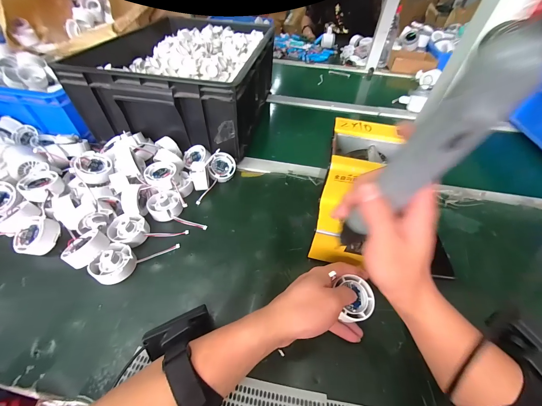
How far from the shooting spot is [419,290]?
0.198m

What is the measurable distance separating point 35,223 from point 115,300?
0.174 meters

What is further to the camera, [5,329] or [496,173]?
[496,173]

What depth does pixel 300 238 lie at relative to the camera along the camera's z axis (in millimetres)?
386

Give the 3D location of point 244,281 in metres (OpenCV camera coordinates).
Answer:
(-0.038, 0.112, 0.331)

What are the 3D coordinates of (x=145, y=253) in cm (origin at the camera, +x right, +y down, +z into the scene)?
(-19.8, 8.1, 36.6)

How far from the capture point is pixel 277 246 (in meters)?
0.370

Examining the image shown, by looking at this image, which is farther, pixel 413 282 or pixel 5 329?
pixel 5 329

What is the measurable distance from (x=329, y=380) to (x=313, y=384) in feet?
0.064

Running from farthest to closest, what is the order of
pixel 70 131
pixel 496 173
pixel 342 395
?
pixel 496 173
pixel 70 131
pixel 342 395

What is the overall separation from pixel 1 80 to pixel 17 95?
0.283 meters

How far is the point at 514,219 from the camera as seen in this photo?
1.403 feet

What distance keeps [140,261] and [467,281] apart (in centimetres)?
50.6

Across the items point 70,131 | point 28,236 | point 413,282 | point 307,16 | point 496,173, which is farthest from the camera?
point 307,16

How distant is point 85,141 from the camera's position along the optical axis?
49.9cm

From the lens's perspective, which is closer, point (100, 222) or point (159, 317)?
point (159, 317)

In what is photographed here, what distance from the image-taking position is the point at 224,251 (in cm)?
36.7

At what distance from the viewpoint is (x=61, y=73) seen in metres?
0.417

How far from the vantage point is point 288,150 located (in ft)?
2.627

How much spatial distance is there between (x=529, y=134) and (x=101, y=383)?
103.0cm

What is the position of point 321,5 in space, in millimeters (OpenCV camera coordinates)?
(291, -1133, 1329)

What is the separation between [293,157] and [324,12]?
43.27 inches

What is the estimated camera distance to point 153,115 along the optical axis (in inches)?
18.43
